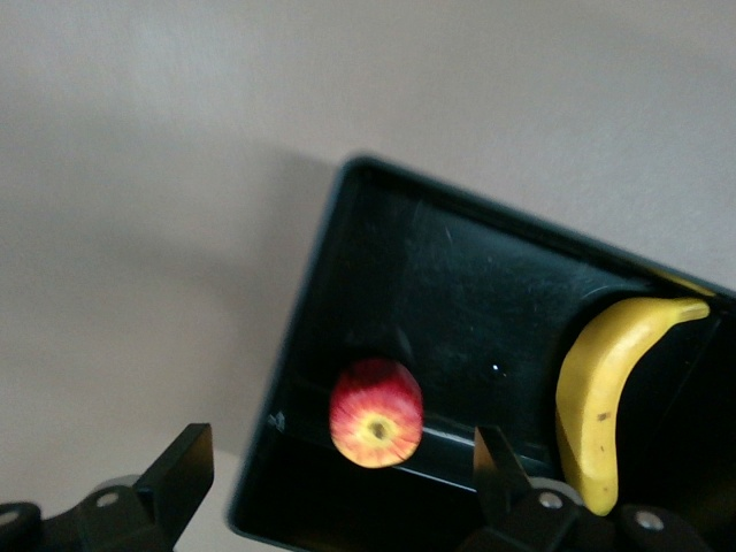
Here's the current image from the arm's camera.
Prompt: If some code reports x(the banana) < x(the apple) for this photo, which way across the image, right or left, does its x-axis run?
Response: left

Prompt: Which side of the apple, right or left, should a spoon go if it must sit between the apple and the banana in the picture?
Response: right

